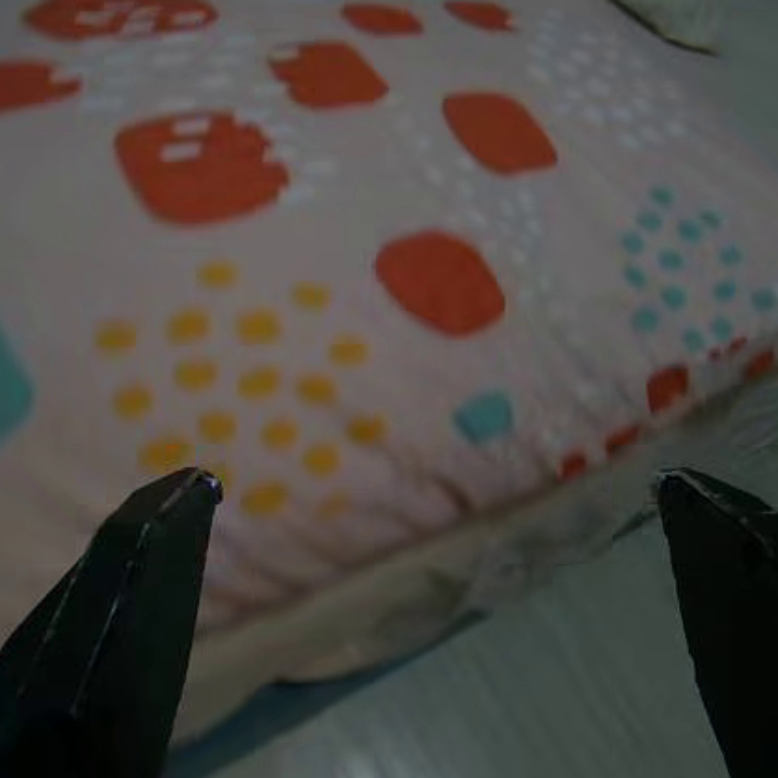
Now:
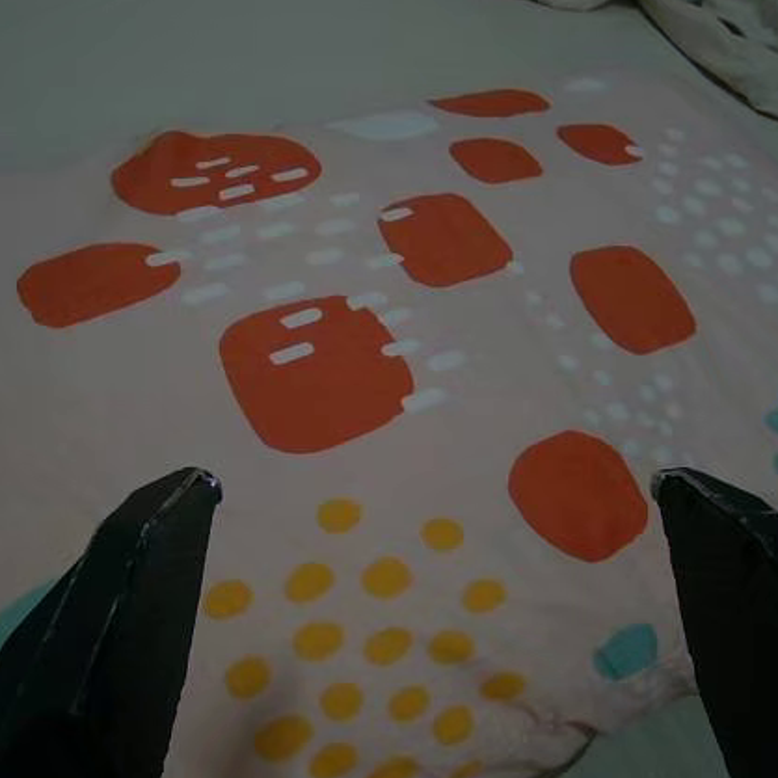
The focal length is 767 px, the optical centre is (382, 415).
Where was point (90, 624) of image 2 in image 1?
on the gripper
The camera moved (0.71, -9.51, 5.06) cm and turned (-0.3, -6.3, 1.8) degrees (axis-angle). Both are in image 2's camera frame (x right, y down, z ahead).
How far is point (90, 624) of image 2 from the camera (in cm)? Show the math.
Match in image 1: it moves with the camera, so can't triangulate
Depth by eye ≈ 7.3 cm
